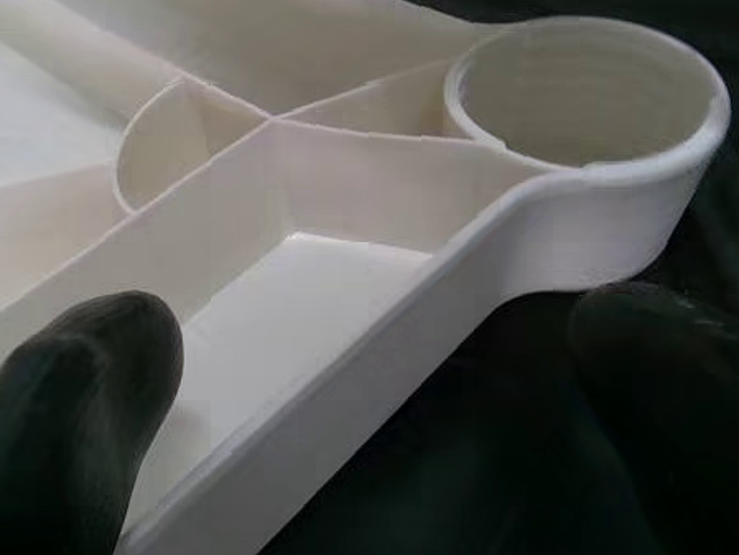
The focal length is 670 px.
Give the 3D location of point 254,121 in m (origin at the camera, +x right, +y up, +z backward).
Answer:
(-0.027, 0.037, -0.157)

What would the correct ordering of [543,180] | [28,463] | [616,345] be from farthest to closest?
[543,180] → [616,345] → [28,463]

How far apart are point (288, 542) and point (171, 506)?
3.6 centimetres

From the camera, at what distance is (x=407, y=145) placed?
0.14 meters

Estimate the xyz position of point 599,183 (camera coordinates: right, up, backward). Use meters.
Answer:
(0.040, 0.016, -0.120)

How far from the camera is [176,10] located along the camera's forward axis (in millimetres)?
239

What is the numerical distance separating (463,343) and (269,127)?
0.06 metres

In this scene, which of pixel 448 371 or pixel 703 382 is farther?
pixel 448 371

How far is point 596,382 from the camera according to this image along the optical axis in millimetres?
90

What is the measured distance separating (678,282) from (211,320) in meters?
0.10

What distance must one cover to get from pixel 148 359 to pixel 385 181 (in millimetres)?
73

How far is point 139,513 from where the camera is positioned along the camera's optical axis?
9.1 centimetres

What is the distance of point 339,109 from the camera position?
163 millimetres

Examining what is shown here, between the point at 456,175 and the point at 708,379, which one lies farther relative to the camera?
the point at 456,175

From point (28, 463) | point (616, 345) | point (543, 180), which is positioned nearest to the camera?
point (28, 463)

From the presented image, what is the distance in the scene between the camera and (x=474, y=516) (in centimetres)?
11.6

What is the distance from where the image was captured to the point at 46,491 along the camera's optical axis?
5.9cm

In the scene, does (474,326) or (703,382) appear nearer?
(703,382)

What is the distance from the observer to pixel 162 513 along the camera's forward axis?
0.08 metres

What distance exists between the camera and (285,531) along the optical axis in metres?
0.12

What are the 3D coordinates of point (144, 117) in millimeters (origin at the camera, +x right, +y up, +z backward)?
(-55, 39, -161)

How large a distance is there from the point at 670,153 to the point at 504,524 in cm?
7.2
